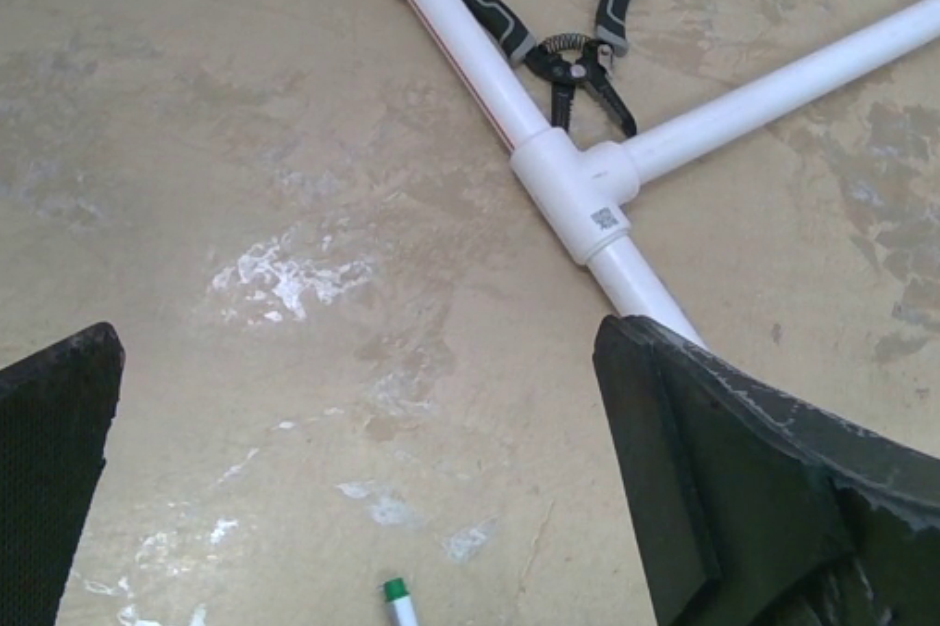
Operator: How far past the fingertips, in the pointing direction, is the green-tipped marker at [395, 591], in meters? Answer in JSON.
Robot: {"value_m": 0.019}
